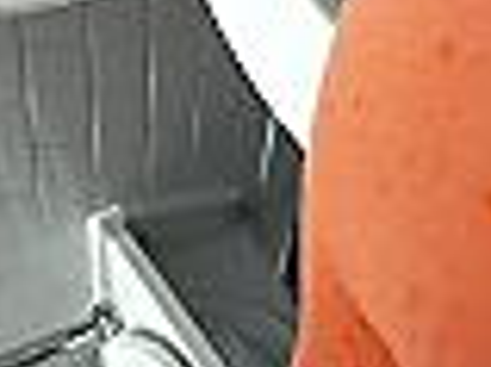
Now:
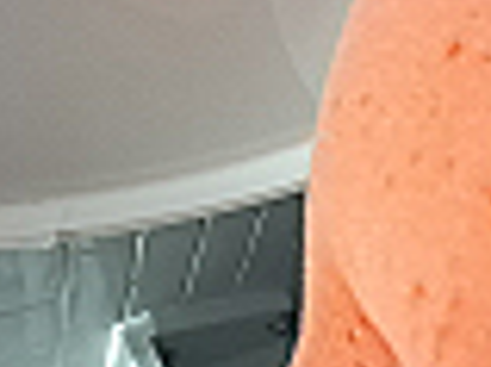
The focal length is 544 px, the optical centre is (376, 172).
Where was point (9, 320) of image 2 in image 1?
[1, 211]
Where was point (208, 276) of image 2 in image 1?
[164, 174]
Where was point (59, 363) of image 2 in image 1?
[51, 254]
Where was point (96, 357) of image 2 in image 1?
[82, 249]
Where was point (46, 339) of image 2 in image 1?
[36, 229]
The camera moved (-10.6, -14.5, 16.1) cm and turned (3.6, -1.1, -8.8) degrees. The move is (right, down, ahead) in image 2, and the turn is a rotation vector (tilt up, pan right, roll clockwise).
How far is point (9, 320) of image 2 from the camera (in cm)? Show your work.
Same point in image 1: (1, 211)
Lens distortion: small
Corrected for the turn = (1, 211) rotated by (-3.6, 1.1, 8.8) degrees = (11, 188)
Parallax in y = 188 - 320 = -132 px
Pixels from centre = 188 - 172 = 16 px
Depth = (focal length * move down - pixels from centre * move ahead) / parallax = (544 * (-14.5) - 16 * 16.1) / (-132) = (-7888 - 257.6) / (-132) = -8145.6 / (-132) = 61.7 cm
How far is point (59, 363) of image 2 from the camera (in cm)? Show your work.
Same point in image 1: (51, 254)
Lens distortion: small
Corrected for the turn = (51, 254) rotated by (-3.6, 1.1, 8.8) degrees = (51, 238)
Parallax in y = 238 - 363 = -125 px
Pixels from centre = 238 - 172 = 66 px
Depth = (focal length * move down - pixels from centre * move ahead) / parallax = (544 * (-14.5) - 66 * 16.1) / (-125) = (-7888 - 1062.6) / (-125) = -8950.6 / (-125) = 71.6 cm
